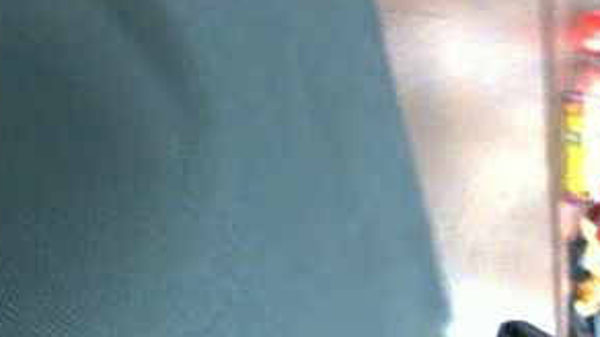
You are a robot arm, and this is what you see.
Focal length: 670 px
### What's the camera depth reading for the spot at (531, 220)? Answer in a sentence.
The z-distance from the camera to the spot at (531, 220) is 79.1 centimetres.

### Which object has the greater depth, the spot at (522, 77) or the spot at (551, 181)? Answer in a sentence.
Of the spot at (522, 77) and the spot at (551, 181), the one farther from the camera is the spot at (551, 181).

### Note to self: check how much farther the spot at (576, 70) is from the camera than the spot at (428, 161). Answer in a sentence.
Taking the spot at (428, 161) as the reference, the spot at (576, 70) is farther away by 59.2 centimetres.

